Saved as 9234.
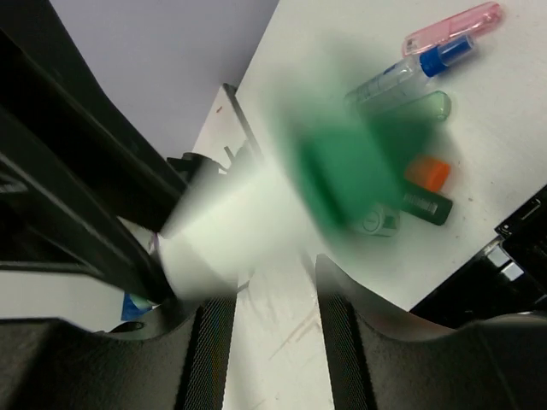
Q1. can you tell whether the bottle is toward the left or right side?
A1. Right.

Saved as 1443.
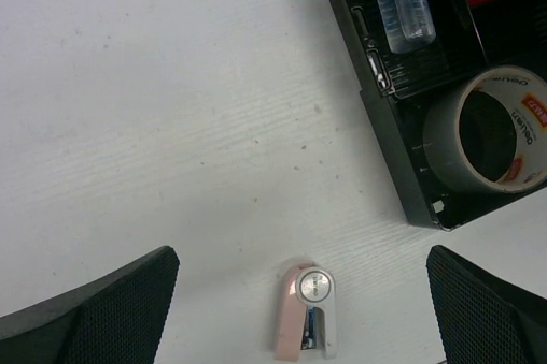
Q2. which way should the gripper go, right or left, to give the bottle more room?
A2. Left.

